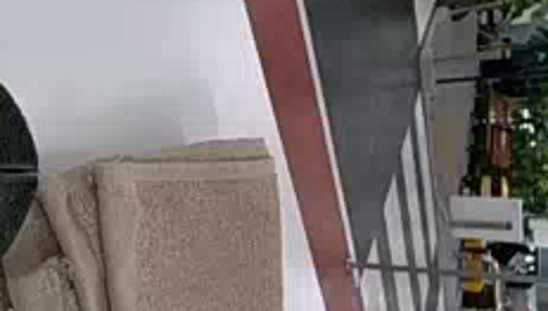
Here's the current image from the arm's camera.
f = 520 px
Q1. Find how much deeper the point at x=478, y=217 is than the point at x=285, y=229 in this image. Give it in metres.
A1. 6.89 m

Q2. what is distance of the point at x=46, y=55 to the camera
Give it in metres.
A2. 0.24 m

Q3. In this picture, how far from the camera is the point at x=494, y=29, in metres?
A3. 9.36 m

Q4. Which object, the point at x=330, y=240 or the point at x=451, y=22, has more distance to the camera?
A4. The point at x=451, y=22

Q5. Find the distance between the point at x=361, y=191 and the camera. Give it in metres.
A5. 4.01 m

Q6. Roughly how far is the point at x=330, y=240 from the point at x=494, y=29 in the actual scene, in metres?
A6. 7.41 m

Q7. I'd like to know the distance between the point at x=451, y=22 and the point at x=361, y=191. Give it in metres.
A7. 5.36 m

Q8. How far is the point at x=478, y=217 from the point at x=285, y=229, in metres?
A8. 7.45 m

